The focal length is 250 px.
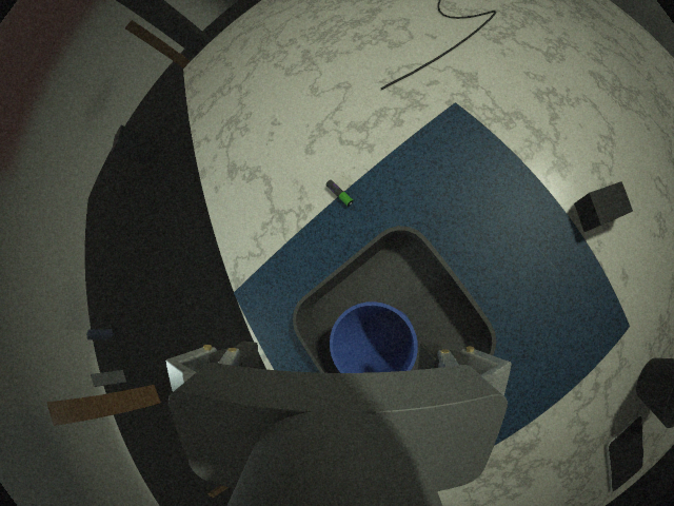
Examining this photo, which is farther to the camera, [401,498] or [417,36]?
[417,36]

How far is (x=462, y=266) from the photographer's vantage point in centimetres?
25.4

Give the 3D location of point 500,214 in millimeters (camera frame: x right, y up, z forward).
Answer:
(184, 43, 242)

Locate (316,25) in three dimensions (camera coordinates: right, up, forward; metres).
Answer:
(-0.045, 0.500, 0.399)

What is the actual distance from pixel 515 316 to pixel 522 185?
151mm

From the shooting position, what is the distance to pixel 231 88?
1.532 feet

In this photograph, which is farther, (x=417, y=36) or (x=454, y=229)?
(x=417, y=36)

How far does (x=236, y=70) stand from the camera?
0.477 m

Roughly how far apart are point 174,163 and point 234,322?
1.515m

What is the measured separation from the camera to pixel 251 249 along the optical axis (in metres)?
0.368

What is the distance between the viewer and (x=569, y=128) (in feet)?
0.679

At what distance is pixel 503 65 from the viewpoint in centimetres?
24.7

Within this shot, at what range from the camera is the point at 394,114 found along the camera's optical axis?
306 millimetres

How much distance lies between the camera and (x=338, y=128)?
33.7cm

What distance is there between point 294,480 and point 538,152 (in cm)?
36.2

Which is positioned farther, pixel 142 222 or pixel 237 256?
pixel 142 222

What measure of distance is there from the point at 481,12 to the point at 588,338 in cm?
55.5

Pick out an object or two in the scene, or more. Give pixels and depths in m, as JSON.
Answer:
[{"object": "tray", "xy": [400, 286], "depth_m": 0.275}, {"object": "cup", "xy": [373, 339], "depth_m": 0.275}, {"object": "battery", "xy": [339, 193], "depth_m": 0.310}, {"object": "block", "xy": [602, 206], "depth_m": 0.160}]
